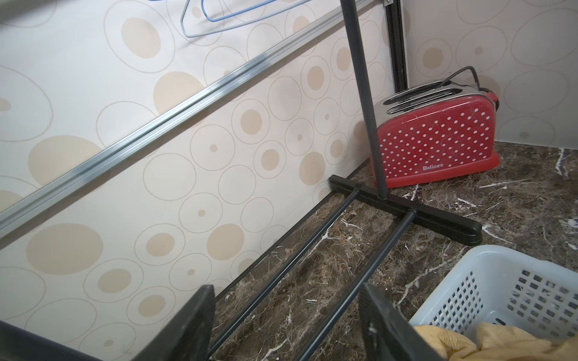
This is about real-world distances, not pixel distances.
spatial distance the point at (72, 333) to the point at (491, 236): 89.0 cm.
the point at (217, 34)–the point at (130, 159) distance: 29.9 cm.
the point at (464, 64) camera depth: 57.0 cm.
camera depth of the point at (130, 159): 40.6 cm.
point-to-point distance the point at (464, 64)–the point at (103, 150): 90.0 cm.
